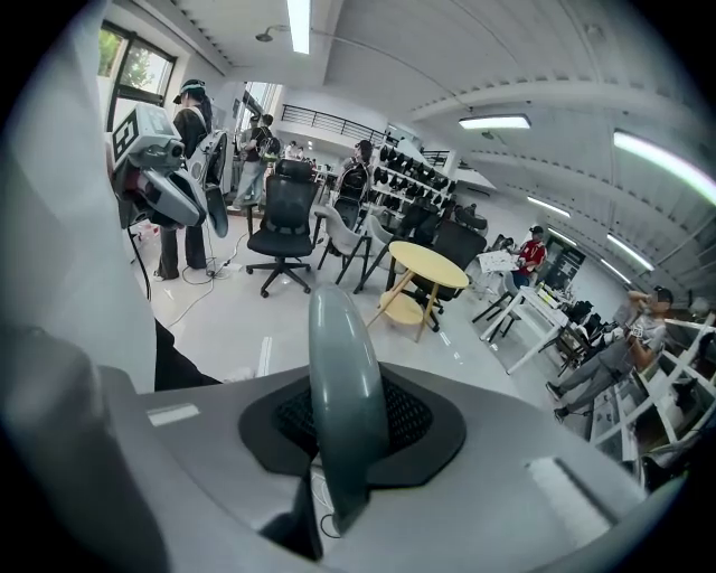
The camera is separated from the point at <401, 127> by 618 cm.
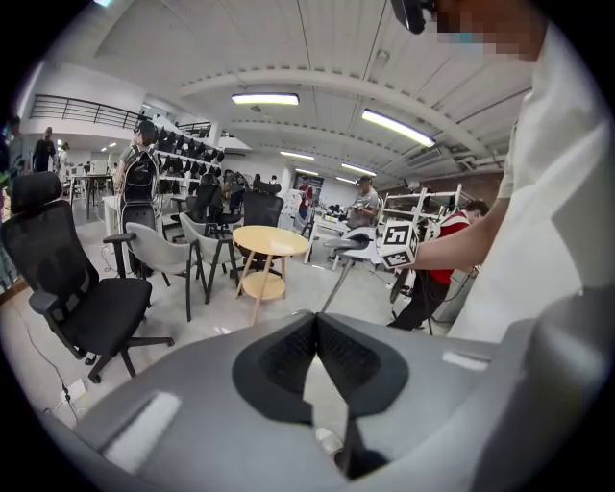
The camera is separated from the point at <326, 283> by 197 cm.
